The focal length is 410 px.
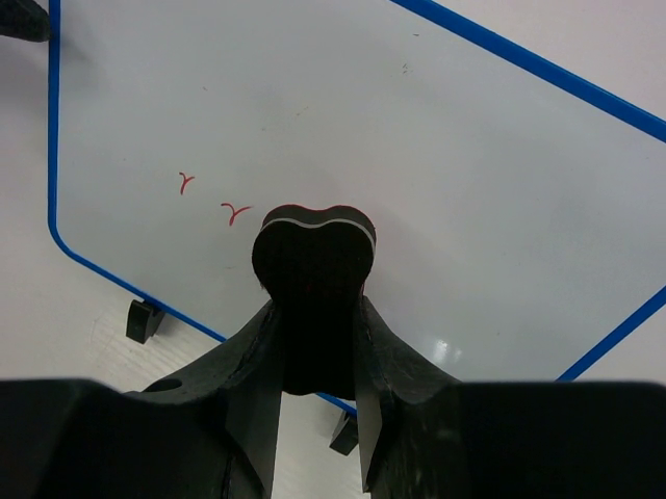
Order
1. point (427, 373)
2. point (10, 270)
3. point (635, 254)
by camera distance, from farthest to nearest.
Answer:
point (10, 270)
point (635, 254)
point (427, 373)

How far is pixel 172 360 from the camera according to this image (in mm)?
274

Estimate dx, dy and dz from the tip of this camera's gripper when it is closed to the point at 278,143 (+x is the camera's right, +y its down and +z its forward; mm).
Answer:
(-21, -69, 40)

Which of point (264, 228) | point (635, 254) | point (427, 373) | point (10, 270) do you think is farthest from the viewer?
point (10, 270)

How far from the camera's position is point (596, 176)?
0.531 ft

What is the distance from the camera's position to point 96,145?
0.699 feet

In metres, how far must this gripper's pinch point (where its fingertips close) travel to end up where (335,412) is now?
0.15

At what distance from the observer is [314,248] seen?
0.436 feet

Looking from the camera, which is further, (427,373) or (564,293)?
(564,293)

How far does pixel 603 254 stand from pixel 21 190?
1.162 ft

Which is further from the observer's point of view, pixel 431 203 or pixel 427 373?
pixel 431 203

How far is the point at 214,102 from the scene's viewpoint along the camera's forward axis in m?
0.19

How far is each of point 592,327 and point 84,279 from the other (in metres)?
0.30

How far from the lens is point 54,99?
0.673 feet

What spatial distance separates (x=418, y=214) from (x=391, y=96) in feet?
0.17

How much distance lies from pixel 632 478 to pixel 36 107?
1.220 ft

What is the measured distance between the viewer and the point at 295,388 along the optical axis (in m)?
0.15

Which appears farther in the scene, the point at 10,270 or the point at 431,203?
the point at 10,270

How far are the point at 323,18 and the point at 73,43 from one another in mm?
121

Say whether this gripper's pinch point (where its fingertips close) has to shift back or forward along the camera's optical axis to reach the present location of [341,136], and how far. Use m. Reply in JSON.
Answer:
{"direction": "forward", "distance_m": 0.032}

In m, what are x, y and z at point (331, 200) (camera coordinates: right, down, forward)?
(-0.002, -0.025, 0.196)

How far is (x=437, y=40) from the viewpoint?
154mm

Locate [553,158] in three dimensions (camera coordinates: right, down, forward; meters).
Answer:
(0.087, -0.038, 0.163)

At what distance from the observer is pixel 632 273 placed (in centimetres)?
17.5

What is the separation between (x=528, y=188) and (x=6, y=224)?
1.069 feet

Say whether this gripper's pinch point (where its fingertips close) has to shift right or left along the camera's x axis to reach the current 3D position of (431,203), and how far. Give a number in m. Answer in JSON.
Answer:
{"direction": "right", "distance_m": 0.048}

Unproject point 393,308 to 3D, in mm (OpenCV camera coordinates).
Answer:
(31, 30, 219)
